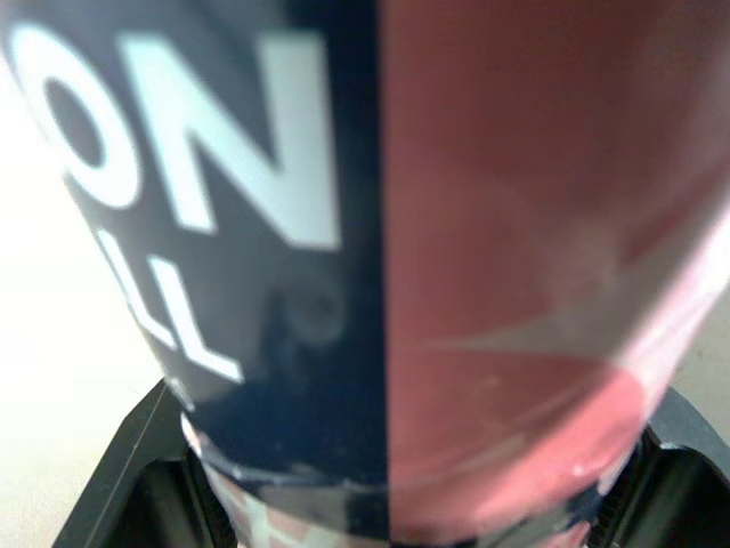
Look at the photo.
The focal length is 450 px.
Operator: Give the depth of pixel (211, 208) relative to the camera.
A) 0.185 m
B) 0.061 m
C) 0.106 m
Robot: B
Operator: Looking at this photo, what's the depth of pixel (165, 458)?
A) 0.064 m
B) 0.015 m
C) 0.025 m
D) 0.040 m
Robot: A
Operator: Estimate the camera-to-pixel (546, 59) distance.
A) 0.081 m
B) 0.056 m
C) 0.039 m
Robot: B
